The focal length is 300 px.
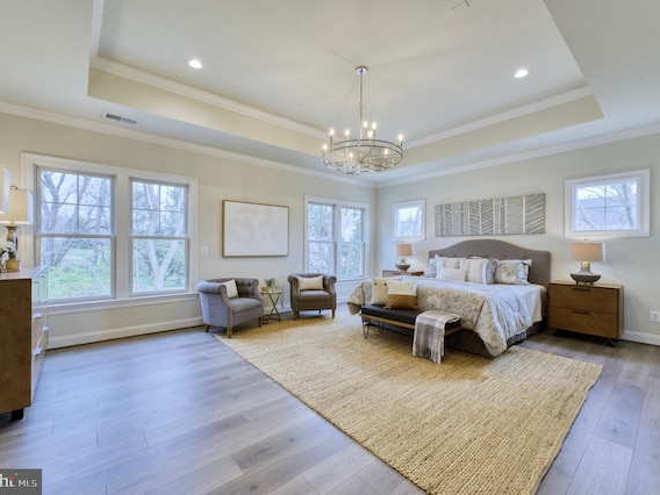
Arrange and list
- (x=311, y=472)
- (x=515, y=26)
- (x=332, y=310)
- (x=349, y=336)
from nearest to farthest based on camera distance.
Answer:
(x=311, y=472) → (x=515, y=26) → (x=349, y=336) → (x=332, y=310)

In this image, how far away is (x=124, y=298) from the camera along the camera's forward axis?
4.11 meters

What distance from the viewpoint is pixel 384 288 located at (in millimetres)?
4108

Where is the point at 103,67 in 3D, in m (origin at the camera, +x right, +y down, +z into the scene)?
(-2.41, -1.91, 3.25)

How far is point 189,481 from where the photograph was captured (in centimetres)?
163

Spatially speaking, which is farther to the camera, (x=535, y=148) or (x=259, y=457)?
(x=535, y=148)

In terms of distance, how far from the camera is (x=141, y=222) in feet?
14.2

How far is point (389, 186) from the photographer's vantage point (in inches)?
274

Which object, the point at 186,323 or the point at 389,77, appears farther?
the point at 186,323

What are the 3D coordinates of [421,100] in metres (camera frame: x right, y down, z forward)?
(1.20, -1.93, 3.96)

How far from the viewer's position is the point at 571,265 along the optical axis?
174 inches

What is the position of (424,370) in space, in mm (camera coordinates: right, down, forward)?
(968, 1249, 3060)

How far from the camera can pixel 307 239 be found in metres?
5.96

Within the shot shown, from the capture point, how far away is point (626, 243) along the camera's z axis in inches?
157

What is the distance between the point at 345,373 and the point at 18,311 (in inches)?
103

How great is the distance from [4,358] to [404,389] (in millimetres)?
2990

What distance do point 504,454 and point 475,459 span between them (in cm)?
20

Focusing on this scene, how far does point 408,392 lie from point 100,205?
172 inches

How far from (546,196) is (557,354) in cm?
246

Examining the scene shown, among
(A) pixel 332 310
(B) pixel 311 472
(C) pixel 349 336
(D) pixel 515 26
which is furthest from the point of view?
(A) pixel 332 310

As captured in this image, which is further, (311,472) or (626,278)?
(626,278)

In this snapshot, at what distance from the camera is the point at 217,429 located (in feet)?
6.89

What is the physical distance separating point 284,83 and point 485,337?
366cm
